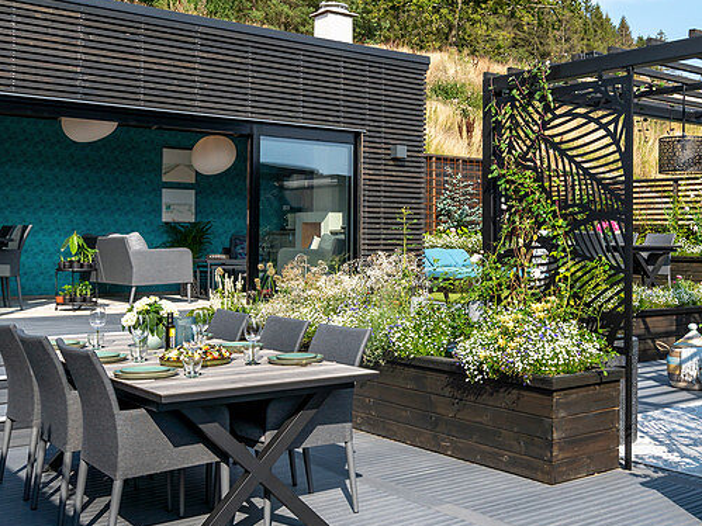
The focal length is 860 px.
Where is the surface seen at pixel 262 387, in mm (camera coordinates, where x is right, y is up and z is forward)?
(-367, -540, 3925)

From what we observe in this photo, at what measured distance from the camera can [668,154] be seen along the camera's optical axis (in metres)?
13.6

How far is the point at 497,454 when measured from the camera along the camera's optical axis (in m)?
5.15

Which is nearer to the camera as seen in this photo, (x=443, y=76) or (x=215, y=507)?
(x=215, y=507)

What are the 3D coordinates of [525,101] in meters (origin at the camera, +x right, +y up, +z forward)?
(1.18, 1.09, 5.73)

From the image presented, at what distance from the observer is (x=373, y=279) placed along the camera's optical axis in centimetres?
813

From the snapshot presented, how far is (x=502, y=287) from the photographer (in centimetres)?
574

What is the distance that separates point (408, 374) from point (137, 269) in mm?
4830

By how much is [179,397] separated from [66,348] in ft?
2.68

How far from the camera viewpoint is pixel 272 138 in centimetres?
1015

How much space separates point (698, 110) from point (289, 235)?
192 inches

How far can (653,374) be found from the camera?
8.54 m

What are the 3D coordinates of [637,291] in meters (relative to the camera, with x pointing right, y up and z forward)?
(3.56, -0.37, 10.35)

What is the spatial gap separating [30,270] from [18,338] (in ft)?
26.7

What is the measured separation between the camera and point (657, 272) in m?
11.2

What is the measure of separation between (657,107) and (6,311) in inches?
279

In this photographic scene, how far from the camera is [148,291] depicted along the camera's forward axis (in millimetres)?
12677

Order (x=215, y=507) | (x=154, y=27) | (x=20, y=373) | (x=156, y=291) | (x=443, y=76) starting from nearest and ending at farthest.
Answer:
(x=215, y=507)
(x=20, y=373)
(x=154, y=27)
(x=156, y=291)
(x=443, y=76)

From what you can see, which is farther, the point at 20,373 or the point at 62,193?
the point at 62,193

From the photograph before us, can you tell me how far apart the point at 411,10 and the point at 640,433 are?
2004 centimetres

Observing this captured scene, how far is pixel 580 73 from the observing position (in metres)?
5.27

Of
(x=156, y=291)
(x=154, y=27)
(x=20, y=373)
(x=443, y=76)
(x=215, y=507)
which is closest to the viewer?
(x=215, y=507)

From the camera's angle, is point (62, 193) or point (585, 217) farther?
point (62, 193)
